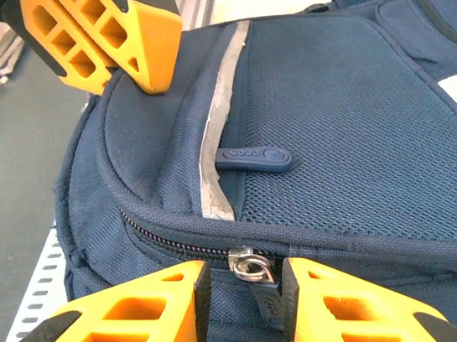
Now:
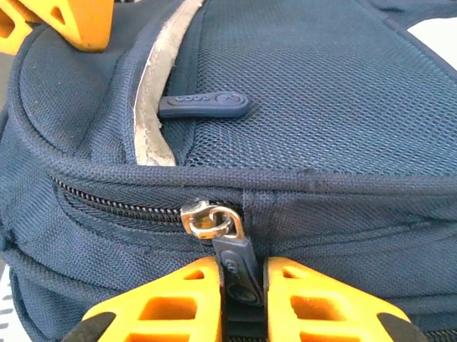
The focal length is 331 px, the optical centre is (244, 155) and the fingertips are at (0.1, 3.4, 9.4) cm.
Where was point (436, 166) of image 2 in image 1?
out of view
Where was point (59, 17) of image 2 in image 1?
[134, 65]
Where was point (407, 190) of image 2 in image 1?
[431, 254]
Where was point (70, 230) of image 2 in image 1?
[134, 256]
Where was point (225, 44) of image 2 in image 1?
[270, 95]
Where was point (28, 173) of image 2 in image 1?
[98, 201]
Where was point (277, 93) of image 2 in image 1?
[316, 151]
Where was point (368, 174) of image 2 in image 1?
[398, 237]
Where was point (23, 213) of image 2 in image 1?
[93, 235]
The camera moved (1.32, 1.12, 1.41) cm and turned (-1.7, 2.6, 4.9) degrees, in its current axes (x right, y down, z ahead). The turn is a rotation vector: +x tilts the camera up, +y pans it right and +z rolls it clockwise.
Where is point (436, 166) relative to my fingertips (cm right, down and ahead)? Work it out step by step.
In image 1: out of view, so can't triangulate
Depth ≈ 8.4 cm
Right of the camera = (x - centre x) · depth / focal length = (436 - 244) · 8.4 / 331 = 4.9 cm
Down from the camera = (y - centre y) · depth / focal length = (166 - 155) · 8.4 / 331 = 0.3 cm
Offset = (right, down, depth) - fingertips = (4.9, 0.3, 8.4) - (0.1, 3.4, 9.4) = (4.8, -3.1, -1.0) cm
Between the fingers? no
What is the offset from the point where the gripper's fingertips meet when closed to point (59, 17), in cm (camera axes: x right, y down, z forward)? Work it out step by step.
In image 1: (134, 65)
Lens distortion: small
Corrected for the turn = (134, 65) rotated by (1.7, -2.6, -4.9) degrees = (108, 63)
Shift in x = 108 - 59 = 49 px
Pixels from centre = 108 - 244 = -136 px
Depth = (focal length · move right - pixels from centre · move ahead) / shift = (331 · 1.32 - (-136) · 1.41) / 49 = (436.92 - (-191.76)) / 49 = 628.68 / 49 = 12.8 cm
Right of the camera ≈ -7.3 cm
Down from the camera ≈ -5.4 cm
Offset = (right, down, depth) - fingertips = (-7.3, -5.4, 12.8) - (0.1, 3.4, 9.4) = (-7.4, -8.8, 3.4) cm
Between the fingers? no
